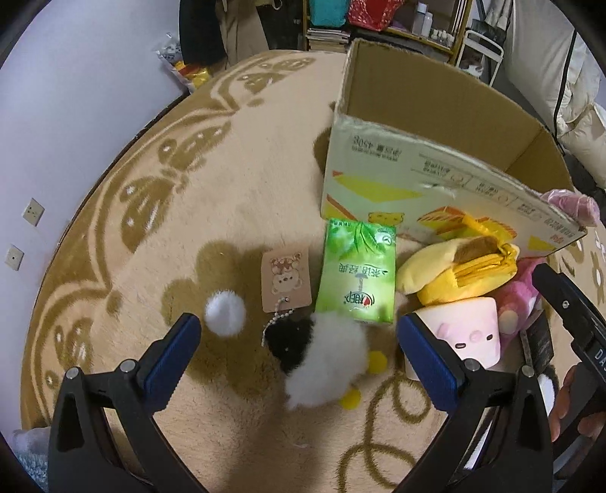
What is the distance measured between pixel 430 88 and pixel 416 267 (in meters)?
0.186

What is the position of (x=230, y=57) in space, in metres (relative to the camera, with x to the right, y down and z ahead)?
(-0.317, -0.873, 0.772)

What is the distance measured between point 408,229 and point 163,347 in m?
0.187

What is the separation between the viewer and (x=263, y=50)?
2.540 feet

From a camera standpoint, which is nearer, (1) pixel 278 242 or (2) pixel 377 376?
(2) pixel 377 376

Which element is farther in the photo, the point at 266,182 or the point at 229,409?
the point at 266,182

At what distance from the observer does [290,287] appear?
0.174m

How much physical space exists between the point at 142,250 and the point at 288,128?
0.687 ft

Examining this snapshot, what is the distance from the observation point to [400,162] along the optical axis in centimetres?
11.3

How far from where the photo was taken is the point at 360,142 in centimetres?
10.8

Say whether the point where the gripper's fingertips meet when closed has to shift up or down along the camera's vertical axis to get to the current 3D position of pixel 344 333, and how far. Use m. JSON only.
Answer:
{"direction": "down", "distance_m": 0.028}

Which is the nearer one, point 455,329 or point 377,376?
point 455,329

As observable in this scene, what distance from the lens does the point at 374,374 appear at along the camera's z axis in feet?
0.494

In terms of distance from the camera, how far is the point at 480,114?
0.550ft

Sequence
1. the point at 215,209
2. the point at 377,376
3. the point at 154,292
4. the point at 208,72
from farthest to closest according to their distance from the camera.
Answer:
1. the point at 208,72
2. the point at 215,209
3. the point at 154,292
4. the point at 377,376

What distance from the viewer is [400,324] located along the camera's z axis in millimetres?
106

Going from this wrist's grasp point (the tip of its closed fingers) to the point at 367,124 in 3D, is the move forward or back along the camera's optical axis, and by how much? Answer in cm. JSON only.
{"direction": "back", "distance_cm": 3.3}

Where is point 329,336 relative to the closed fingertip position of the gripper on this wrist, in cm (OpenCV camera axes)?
(2.2, 2.9, 2.9)

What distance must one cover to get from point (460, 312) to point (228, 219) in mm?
198

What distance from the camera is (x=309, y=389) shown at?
0.145 meters

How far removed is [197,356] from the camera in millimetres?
152

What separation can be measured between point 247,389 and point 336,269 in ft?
0.356

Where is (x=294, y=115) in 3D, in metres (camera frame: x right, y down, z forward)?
(-0.007, -0.168, 0.264)

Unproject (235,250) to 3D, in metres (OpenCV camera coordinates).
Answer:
(-0.053, 0.002, 0.190)

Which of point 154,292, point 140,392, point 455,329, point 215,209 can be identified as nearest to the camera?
point 140,392

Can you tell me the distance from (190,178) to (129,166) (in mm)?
131

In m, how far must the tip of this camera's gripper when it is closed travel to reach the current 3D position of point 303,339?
0.043
